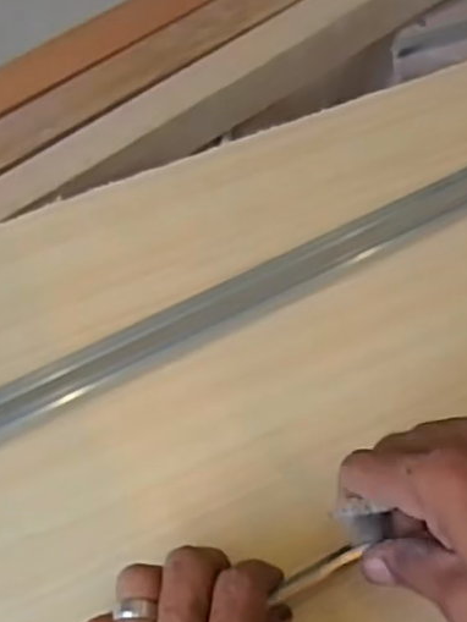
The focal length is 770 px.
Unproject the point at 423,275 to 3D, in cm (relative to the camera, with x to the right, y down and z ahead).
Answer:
(11.4, -2.1, 47.9)

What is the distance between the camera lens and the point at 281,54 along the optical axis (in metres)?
0.545

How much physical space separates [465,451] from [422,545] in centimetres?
5.5

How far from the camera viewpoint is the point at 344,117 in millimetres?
543

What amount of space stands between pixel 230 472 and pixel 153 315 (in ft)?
0.342

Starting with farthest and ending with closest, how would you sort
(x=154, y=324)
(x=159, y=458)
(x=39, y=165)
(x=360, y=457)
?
(x=39, y=165) → (x=154, y=324) → (x=159, y=458) → (x=360, y=457)

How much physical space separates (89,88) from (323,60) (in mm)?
171

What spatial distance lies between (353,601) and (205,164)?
0.276 metres

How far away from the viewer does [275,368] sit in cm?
44.5

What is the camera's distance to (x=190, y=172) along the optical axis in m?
0.496

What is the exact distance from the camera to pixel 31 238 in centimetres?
45.9

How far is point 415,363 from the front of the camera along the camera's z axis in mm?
452

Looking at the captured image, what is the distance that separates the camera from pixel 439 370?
0.454 m

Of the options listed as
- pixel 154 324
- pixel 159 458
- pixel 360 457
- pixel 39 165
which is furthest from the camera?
pixel 39 165

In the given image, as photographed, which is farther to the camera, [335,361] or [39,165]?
[39,165]

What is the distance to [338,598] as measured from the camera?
0.398m

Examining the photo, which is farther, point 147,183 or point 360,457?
point 147,183

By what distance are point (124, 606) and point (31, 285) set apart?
196 mm

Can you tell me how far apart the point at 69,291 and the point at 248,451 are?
0.141m

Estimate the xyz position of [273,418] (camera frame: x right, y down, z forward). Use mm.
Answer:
(22, 60, 430)

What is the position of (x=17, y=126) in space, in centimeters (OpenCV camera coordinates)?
(-14.9, -12.8, 52.8)

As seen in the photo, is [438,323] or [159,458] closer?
[159,458]

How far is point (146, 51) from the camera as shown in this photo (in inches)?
21.81
